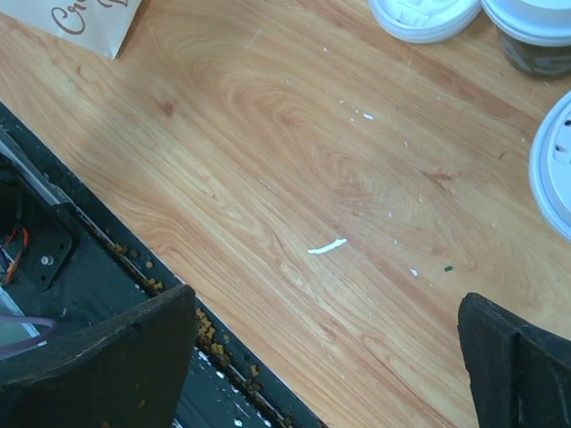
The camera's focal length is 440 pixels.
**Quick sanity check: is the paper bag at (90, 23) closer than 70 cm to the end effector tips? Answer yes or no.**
Yes.

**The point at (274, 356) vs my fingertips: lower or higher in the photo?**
Lower.

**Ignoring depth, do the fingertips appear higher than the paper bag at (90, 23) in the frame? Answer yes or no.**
No.

